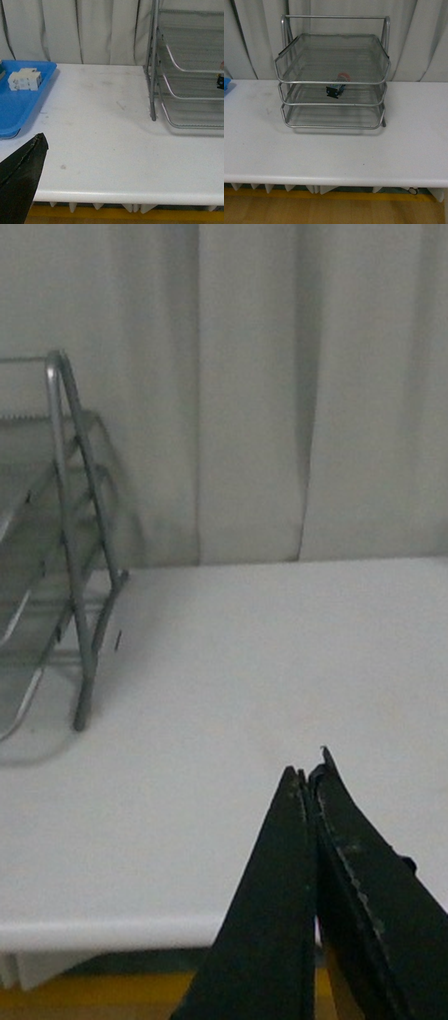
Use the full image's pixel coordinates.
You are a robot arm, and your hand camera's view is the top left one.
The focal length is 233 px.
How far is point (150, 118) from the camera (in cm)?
53.6
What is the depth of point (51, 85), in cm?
65.3
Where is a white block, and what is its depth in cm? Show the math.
Pixel: (24, 79)
Endpoints: (7, 79), (41, 79)
Span in the image = 41 - 7 = 34 px
Physical span ≈ 8.6 cm
Depth = focal length · physical span / span in the image = 233 · 8.6 / 34 = 58.9 cm
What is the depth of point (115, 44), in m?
0.71
